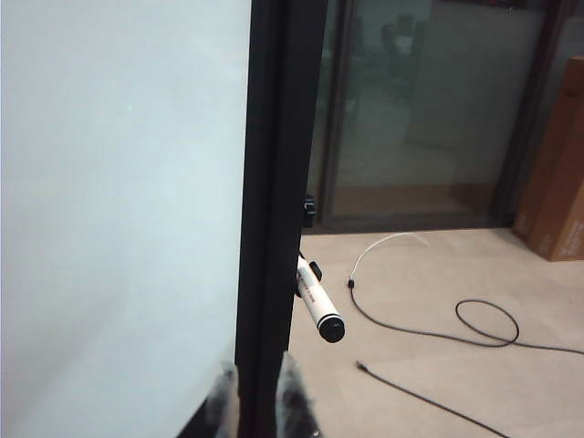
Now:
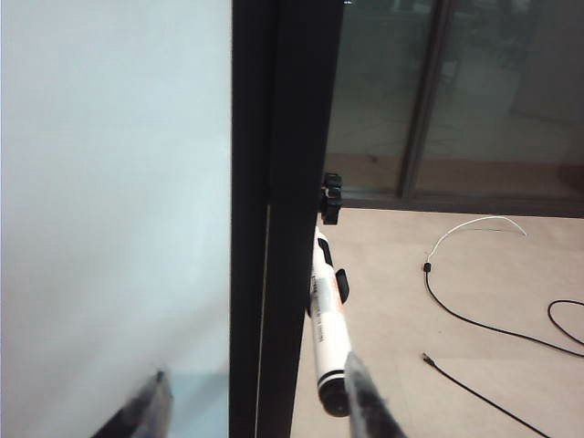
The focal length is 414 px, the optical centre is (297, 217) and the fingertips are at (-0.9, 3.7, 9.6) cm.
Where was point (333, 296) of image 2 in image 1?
[313, 277]
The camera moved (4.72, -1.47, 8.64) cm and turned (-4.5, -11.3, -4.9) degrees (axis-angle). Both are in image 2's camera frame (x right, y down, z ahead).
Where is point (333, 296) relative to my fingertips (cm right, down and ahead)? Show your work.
In image 1: (313, 277)
Lens distortion: small
With the camera's turn undone = (313, 277) rotated by (4.5, 11.3, 4.9) degrees = (392, 250)
Disparity in x = 392 - 333 = 59 px
Pixels from centre = 392 - 297 = 95 px
Depth = (focal length * move right - pixels from centre * move ahead) / disparity = (414 * 4.72 - 95 * 8.64) / 59 = (1954.08 - 820.8) / 59 = 1133.28 / 59 = 19.2 cm
Right of the camera = (x - centre x) * depth / focal length = (333 - 297) * 19.2 / 414 = 1.7 cm
Down from the camera = (y - centre y) * depth / focal length = (296 - 217) * 19.2 / 414 = 3.7 cm
From the fingertips = (right, down, depth) - fingertips = (1.7, 3.7, 19.2) - (-0.9, 3.7, 9.6) = (2.6, 0.0, 9.6) cm
Would closing now pinch that exact spot? no
